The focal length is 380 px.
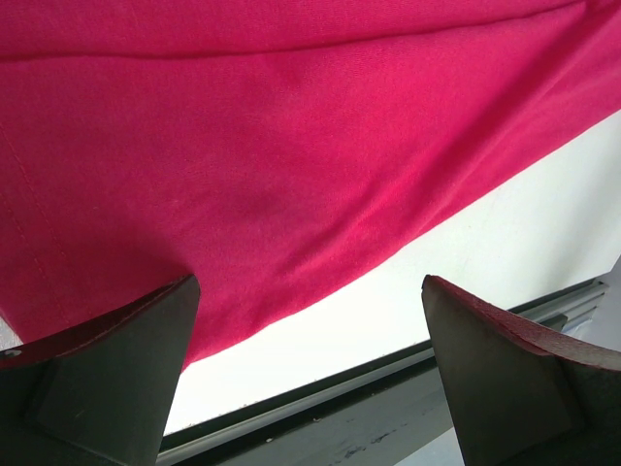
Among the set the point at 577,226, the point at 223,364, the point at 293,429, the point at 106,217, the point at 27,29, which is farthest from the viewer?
the point at 577,226

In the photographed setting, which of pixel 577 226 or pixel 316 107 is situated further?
pixel 577 226

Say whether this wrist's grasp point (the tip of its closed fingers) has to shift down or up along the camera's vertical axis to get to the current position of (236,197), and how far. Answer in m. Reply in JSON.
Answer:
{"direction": "up", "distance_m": 0.033}

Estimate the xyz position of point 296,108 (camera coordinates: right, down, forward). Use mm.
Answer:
(-6, -49, 143)

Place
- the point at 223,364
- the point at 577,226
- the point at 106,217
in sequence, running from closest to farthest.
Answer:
the point at 106,217 → the point at 223,364 → the point at 577,226

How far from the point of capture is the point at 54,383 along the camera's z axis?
0.223 ft

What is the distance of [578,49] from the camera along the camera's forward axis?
23.0cm

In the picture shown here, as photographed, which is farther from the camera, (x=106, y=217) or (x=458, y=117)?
(x=458, y=117)

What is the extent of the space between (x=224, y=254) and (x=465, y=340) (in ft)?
0.306

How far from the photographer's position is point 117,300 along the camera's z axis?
0.139m

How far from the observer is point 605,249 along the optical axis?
54.7cm

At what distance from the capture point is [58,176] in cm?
11.0

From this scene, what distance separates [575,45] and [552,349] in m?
0.237

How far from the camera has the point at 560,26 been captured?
8.57 inches

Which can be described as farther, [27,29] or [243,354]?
[243,354]

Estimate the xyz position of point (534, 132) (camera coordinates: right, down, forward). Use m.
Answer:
(0.148, -0.071, 0.252)

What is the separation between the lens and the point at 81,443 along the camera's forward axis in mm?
76

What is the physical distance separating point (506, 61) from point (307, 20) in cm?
13.0

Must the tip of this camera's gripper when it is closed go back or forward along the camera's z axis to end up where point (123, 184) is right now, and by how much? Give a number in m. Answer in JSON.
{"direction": "back", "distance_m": 0.028}

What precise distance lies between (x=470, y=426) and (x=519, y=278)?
0.319 m

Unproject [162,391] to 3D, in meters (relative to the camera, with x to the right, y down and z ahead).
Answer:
(-0.046, 0.046, 0.115)

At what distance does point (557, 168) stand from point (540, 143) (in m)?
0.066

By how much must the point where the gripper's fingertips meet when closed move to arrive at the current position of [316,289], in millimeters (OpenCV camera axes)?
(4, 9, 49)

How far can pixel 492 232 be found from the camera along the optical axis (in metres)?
0.294

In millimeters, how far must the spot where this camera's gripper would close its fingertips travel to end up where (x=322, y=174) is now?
48

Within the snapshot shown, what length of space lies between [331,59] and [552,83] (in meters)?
0.166

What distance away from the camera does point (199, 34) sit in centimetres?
11.3
